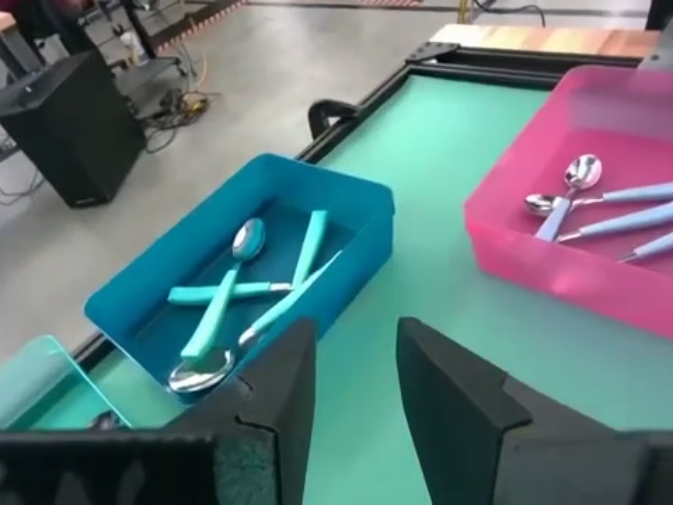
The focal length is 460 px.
how far sideways is the light turquoise handle near (316, 230) from the tool tip
Answer: left 0.010 m
Does the end effector need a leftward or rightward shift to align with the spoon near (583, 170)?
Answer: right
how far in front of the tool tip is the light turquoise handle near (316, 230), along the approach
Answer: roughly 0.362 m
how far ahead of the gripper tips is the spoon near (583, 170) along its axis
Answer: roughly 0.336 m
